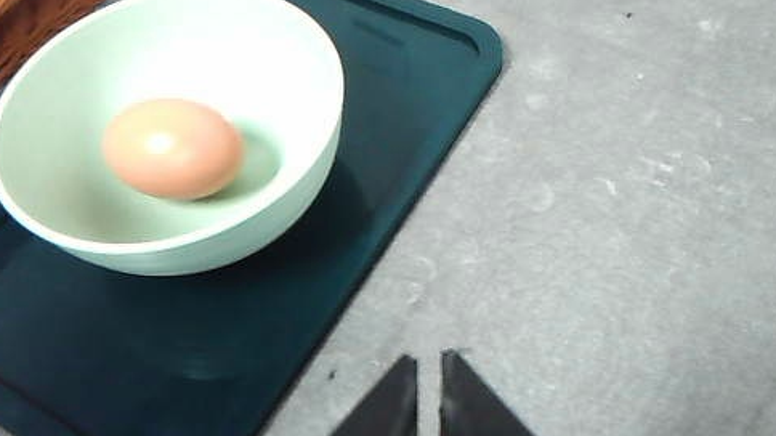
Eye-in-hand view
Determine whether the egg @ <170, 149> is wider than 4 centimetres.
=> Yes
